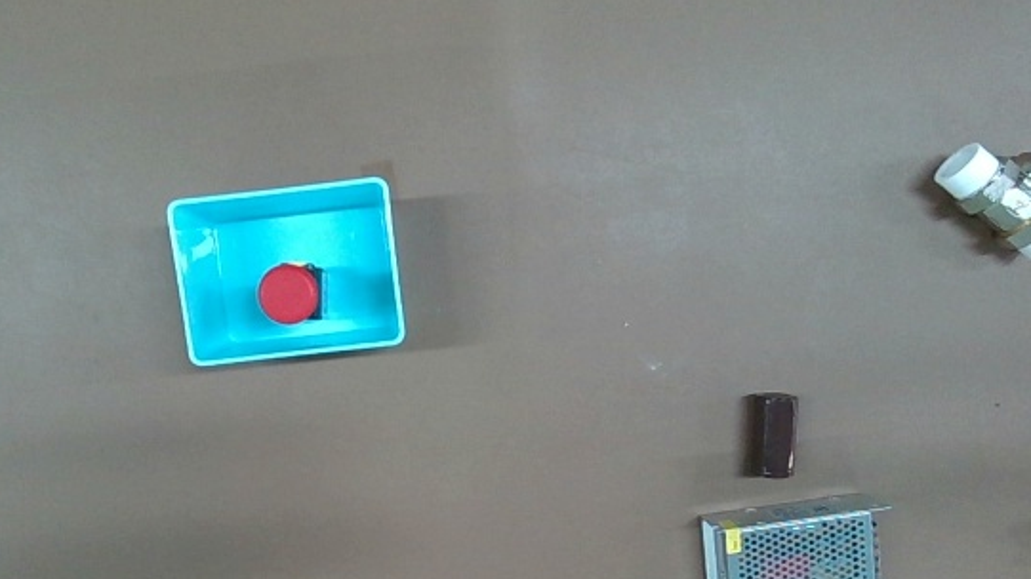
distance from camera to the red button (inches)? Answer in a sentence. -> The camera is 18.6 in from the red button.
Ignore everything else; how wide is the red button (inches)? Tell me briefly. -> 1.5 in or so.
